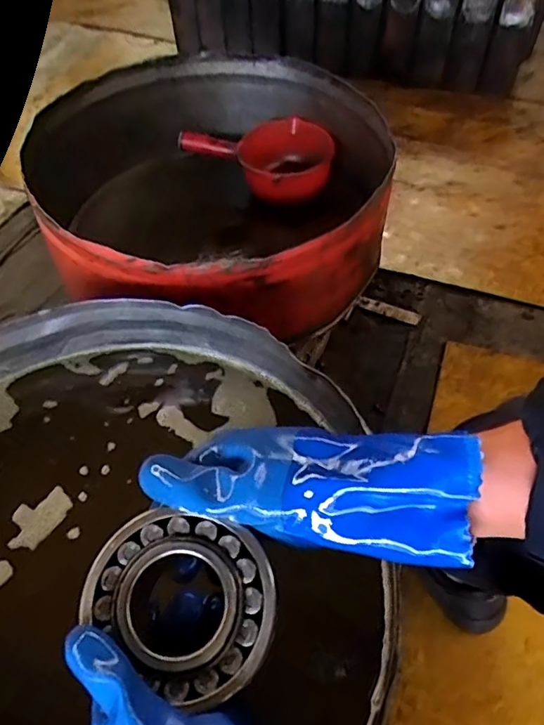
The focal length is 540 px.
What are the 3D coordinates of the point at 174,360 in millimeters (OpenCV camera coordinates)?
(-121, -3, 675)

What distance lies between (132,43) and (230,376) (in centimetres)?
144.9

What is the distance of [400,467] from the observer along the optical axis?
309mm

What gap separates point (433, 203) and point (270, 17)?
79.2cm

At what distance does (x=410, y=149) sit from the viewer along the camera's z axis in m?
1.246

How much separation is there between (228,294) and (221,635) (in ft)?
1.467

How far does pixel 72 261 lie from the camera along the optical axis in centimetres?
71.8

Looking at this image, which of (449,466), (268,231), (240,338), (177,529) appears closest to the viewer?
(449,466)

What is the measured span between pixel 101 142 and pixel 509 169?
81.6 cm

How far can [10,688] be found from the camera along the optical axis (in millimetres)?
452

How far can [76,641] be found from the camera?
0.940 ft

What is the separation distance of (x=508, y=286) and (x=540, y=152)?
34.1 cm

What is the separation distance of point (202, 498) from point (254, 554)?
4.7 cm

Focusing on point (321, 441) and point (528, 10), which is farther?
point (528, 10)

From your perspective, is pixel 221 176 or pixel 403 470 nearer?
pixel 403 470

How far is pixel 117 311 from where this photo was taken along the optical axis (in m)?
0.643

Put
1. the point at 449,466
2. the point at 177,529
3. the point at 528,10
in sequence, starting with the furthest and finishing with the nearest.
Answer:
the point at 528,10
the point at 177,529
the point at 449,466

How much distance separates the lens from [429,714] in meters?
0.649

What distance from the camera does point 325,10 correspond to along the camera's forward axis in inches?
56.19

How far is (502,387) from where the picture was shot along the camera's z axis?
902 millimetres

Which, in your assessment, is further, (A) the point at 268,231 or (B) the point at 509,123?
(B) the point at 509,123

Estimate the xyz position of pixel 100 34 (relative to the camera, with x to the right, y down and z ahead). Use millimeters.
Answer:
(-521, -998, 1649)

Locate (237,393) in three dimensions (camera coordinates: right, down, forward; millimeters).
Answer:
(-40, 37, 638)
